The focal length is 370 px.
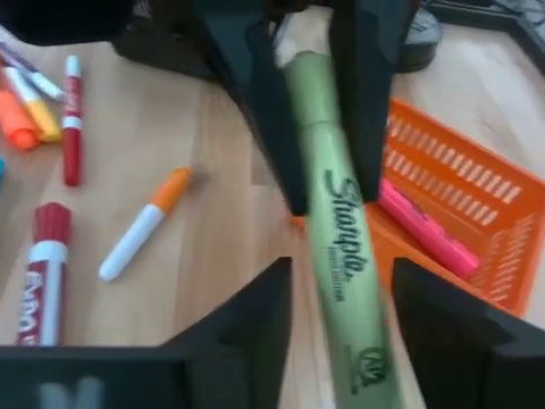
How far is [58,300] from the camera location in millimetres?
196

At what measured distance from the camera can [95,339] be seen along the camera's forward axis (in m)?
0.195

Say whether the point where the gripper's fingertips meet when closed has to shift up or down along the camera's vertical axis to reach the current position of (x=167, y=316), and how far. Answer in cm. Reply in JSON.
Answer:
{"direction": "down", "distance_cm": 4.2}

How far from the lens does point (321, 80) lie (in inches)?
4.29

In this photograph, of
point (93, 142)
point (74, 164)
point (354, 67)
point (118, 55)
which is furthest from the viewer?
point (118, 55)

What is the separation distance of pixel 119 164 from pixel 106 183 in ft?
0.060

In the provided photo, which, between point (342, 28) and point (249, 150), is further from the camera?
point (249, 150)

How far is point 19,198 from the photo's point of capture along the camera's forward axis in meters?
0.240

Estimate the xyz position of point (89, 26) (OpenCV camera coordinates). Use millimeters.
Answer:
(-64, -63, 136)

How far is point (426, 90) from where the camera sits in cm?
36.8

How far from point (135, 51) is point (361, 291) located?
311 mm

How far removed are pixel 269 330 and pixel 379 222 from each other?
0.652 feet

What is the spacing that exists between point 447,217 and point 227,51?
8.96 inches

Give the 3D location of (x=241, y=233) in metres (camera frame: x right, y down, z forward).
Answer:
(-0.020, 0.019, 0.242)

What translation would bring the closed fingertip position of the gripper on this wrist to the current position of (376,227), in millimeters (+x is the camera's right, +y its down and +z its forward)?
(33, -7, 79)

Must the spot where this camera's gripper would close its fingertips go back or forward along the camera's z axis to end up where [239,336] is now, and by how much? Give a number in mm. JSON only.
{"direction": "back", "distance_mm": 45}

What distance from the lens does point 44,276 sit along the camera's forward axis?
0.197 m

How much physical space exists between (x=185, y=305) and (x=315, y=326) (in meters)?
0.074

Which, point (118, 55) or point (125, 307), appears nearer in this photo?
point (125, 307)

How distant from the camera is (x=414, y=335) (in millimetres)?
84

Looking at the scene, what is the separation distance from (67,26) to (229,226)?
14.0cm

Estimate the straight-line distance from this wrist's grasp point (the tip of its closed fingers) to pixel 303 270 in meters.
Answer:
0.124

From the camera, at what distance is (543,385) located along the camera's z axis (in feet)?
0.144

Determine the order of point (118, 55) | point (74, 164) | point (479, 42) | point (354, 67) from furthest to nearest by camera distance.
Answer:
point (479, 42), point (118, 55), point (74, 164), point (354, 67)

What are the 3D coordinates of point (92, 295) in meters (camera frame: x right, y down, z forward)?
(-0.097, 0.050, 0.208)

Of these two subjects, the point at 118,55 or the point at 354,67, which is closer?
the point at 354,67

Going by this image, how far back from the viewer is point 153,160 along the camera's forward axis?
0.270m
